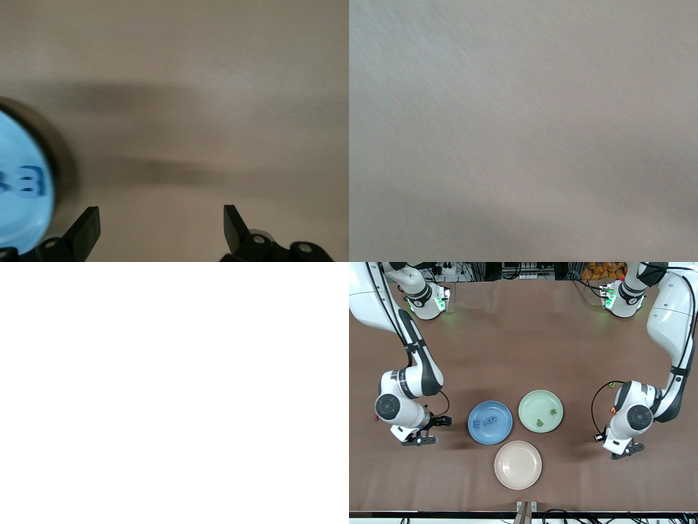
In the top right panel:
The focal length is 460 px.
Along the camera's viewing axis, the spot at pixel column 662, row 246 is 19 cm out.
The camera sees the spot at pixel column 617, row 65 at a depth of 19 cm.
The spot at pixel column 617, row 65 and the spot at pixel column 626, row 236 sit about 7 cm from each other.
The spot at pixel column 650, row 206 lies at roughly 19 cm from the camera.
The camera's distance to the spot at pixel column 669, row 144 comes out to 19 cm.
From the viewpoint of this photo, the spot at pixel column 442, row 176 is 20 cm away.
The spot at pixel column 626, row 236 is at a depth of 19 cm.
